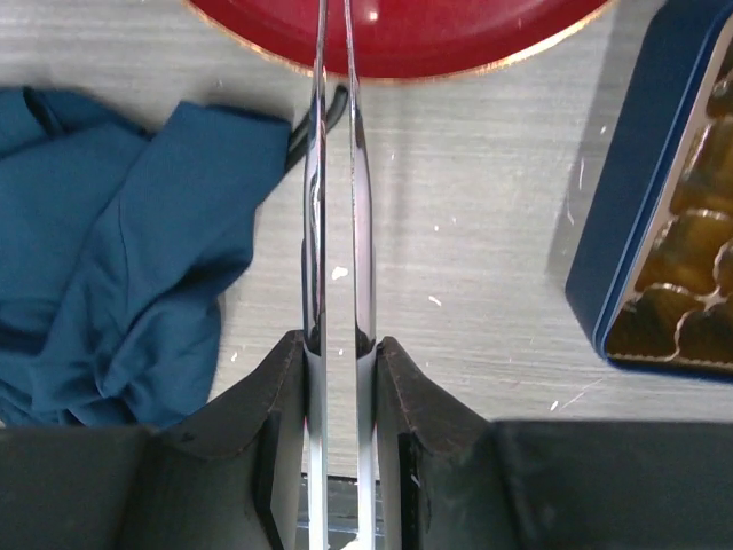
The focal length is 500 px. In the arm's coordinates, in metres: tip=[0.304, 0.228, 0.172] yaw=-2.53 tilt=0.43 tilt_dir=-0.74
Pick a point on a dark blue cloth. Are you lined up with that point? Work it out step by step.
Dark blue cloth: at (63, 224)
Going straight down, the gripper lands at: (370, 192)
Offset right in the picture ≈ -0.173 m
Offset up in the picture ≈ -0.011 m
Picture right, in the arm's axes = (cos(yaw), sin(yaw)) = (cos(-2.53), sin(-2.53)) = (-0.819, -0.574)
Picture up, in the arm's axes = (-sin(yaw), cos(yaw)) = (0.574, -0.819)
Move = offset right * picture right + offset up * picture up = -0.173 * (-0.819, -0.574) + (-0.011) * (0.574, -0.819) = (0.135, 0.108) m
Goal = tip + move = (0.304, 0.228) + (0.135, 0.108) = (0.439, 0.336) m
Length of the move = sqrt(0.135^2 + 0.108^2) = 0.173 m
Lined up (within 0.02 m)? 0.173 >= 0.02, so no
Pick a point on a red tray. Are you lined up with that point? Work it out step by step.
Red tray: at (424, 39)
Going straight down, the gripper lands at: (370, 192)
Offset right in the picture ≈ 0.026 m
Offset up in the picture ≈ 0.082 m
Picture right, in the arm's axes = (cos(yaw), sin(yaw)) = (cos(-2.53), sin(-2.53)) = (-0.819, -0.574)
Picture up, in the arm's axes = (-sin(yaw), cos(yaw)) = (0.574, -0.819)
Move = offset right * picture right + offset up * picture up = 0.026 * (-0.819, -0.574) + 0.082 * (0.574, -0.819) = (0.026, -0.082) m
Goal = tip + move = (0.304, 0.228) + (0.026, -0.082) = (0.330, 0.146) m
Length of the move = sqrt(0.026^2 + (-0.082)^2) = 0.086 m
Lined up (within 0.02 m)? 0.086 >= 0.02, so no
